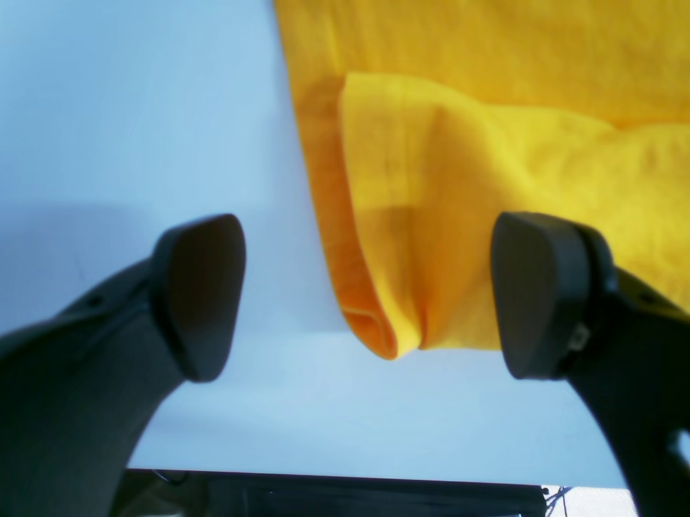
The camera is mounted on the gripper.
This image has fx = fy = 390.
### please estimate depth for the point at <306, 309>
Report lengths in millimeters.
175

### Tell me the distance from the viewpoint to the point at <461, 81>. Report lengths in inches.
5.6

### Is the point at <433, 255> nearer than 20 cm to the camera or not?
yes

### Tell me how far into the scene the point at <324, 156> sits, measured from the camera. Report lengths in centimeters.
15.6

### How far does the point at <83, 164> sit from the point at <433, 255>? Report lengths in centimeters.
16.0

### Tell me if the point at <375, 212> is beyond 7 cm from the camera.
yes

